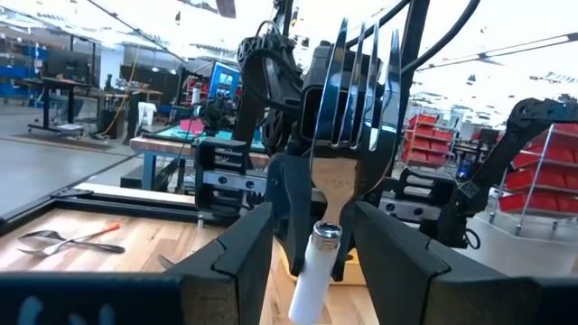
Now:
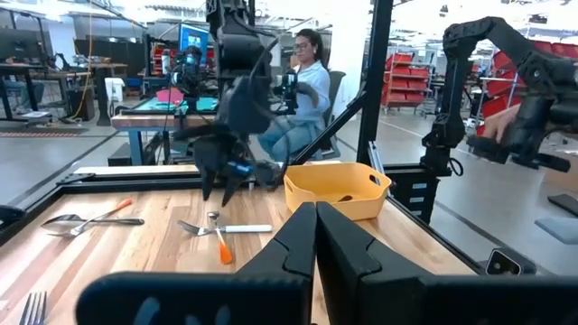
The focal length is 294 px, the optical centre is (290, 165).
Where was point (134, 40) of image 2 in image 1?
[174, 71]
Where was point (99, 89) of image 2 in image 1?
[132, 112]
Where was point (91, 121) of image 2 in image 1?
[118, 140]
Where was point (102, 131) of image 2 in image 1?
[126, 150]
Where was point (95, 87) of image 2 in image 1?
[128, 109]
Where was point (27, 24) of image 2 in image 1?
[83, 48]
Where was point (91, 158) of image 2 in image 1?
[108, 175]
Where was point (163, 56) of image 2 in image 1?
[194, 88]
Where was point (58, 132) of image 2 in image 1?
[85, 145]
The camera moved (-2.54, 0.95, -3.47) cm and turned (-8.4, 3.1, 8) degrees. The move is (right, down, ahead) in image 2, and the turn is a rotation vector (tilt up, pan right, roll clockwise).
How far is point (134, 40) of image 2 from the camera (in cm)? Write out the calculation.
In image 1: (174, 71)
Lens distortion: small
With the camera's turn undone = (174, 71) rotated by (8.4, -3.1, -8) degrees = (132, 38)
Parallax in x = 132 − 134 = -2 px, too small to triangulate
Depth by eye ≈ 454.5 cm
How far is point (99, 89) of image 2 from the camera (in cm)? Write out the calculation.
In image 1: (132, 112)
Lens distortion: small
With the camera's turn undone = (132, 112) rotated by (8.4, -3.1, -8) degrees = (96, 89)
Parallax in x = 96 − 99 = -3 px, too small to triangulate
Depth by eye ≈ 467.6 cm
